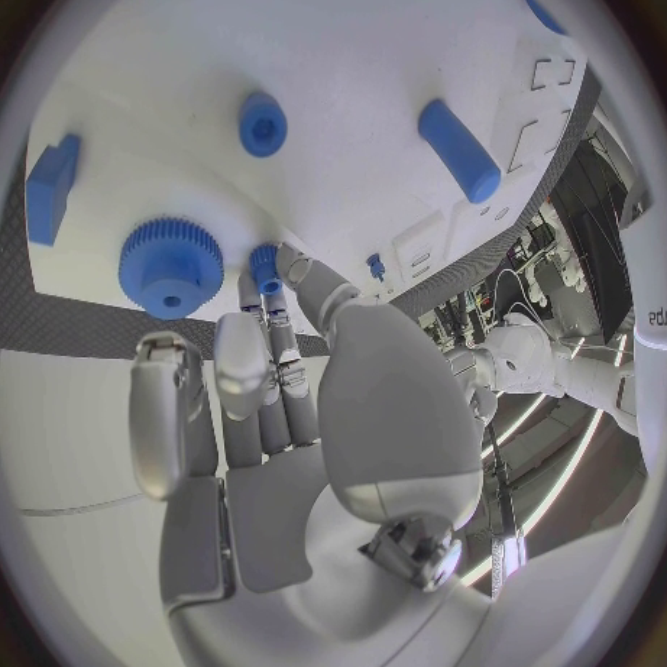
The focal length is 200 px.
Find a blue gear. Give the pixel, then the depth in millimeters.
<171, 265>, 73 millimetres

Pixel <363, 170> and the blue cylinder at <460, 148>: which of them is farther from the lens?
Pixel <363, 170>

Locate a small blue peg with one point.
<264, 265>

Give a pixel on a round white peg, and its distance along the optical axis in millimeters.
This photo doesn't show any round white peg.

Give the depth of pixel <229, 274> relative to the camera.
121 millimetres

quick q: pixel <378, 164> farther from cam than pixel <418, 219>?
Nope

